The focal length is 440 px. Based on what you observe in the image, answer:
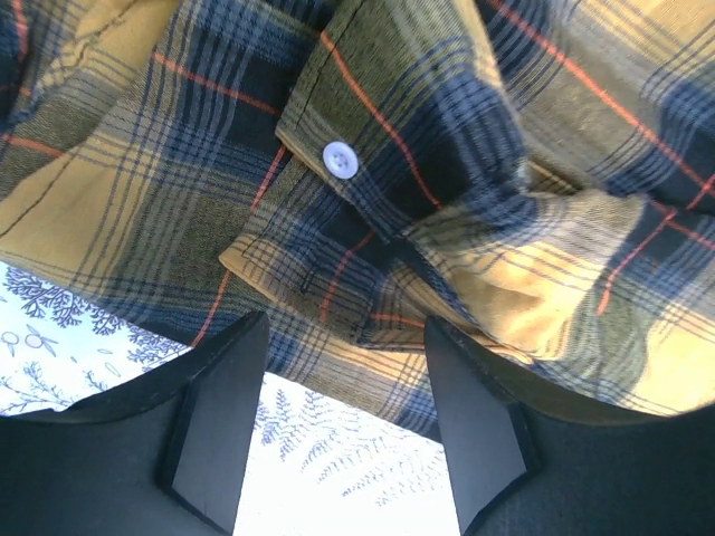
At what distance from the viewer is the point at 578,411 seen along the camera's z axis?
6.9 centimetres

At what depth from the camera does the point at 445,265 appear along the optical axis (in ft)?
0.44

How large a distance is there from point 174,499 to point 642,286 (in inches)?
6.82

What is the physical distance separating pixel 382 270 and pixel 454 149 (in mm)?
72

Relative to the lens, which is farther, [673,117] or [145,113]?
[673,117]

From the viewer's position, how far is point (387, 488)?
23.7 cm

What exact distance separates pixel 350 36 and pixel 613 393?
0.569 feet

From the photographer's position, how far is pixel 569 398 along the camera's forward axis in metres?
0.08

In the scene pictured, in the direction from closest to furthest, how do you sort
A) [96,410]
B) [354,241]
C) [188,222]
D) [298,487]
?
[96,410] → [188,222] → [354,241] → [298,487]

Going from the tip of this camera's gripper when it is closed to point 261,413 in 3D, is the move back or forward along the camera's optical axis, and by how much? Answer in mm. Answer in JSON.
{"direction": "forward", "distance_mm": 58}

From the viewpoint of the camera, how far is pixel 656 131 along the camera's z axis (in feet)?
0.49

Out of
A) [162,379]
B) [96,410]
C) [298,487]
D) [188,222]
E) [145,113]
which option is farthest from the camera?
[298,487]

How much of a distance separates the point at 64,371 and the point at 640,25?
255mm

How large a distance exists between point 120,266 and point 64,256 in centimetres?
1.5

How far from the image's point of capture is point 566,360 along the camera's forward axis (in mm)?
143

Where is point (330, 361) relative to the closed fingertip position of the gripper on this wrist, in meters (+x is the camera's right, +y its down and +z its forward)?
(-0.006, 0.018, 0.029)

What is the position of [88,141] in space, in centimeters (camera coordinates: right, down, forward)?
(-6.8, -3.4, 11.4)

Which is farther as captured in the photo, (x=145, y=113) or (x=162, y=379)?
(x=145, y=113)

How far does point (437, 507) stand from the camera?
0.811 ft

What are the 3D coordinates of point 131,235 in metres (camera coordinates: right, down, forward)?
(-0.066, -0.011, 0.132)

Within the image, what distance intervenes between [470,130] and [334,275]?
7.8 centimetres

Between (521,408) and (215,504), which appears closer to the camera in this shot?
(521,408)

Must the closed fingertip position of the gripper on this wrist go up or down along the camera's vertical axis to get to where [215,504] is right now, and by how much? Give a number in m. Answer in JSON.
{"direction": "down", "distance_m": 0.032}

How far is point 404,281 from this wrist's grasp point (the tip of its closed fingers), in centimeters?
3.1

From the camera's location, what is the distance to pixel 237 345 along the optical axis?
0.11 m

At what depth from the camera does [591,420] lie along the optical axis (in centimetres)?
6.1

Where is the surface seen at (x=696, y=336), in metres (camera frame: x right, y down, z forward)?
(0.145, 0.027, 0.180)
